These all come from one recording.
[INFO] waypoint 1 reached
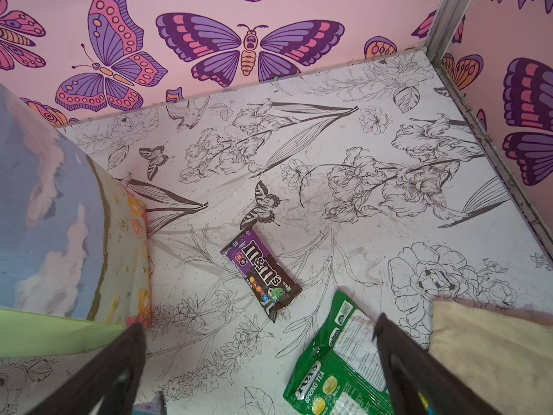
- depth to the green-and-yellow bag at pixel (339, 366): 0.270 m
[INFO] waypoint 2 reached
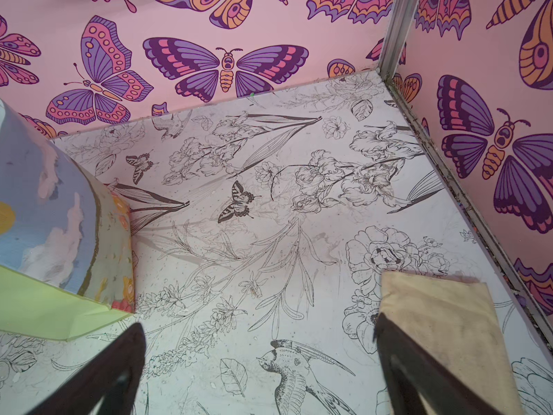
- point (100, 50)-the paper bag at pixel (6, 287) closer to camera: the paper bag at pixel (6, 287)
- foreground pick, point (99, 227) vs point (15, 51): point (99, 227)
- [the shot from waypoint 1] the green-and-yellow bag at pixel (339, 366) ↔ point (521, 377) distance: 0.187 m
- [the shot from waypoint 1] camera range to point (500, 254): 0.331 m
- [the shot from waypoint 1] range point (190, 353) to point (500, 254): 0.433 m
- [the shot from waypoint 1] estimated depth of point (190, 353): 0.319 m
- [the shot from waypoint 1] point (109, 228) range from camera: 0.272 m
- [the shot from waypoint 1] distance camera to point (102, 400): 0.074 m
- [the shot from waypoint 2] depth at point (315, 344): 0.322 m
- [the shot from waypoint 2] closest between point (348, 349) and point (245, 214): point (348, 349)
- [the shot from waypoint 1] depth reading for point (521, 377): 0.269 m
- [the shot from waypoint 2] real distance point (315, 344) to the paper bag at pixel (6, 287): 0.350 m
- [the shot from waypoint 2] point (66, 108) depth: 0.572 m
